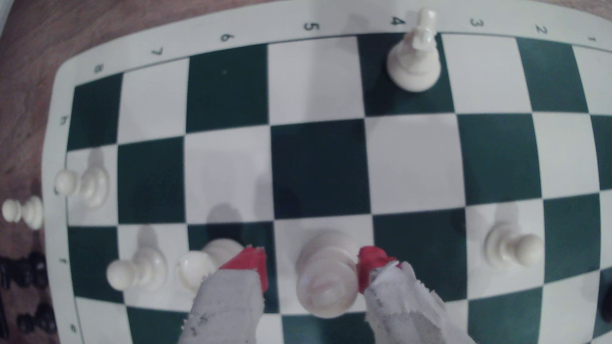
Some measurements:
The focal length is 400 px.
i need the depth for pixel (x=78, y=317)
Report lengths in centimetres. 15.4 centimetres
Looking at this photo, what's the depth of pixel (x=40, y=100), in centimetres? 17.1 centimetres
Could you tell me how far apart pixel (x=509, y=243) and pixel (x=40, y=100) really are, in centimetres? 25.4 centimetres
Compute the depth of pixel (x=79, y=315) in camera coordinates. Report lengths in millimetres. 154 millimetres
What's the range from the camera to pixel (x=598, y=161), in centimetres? 14.1 centimetres
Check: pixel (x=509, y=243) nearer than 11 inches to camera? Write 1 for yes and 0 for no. 1
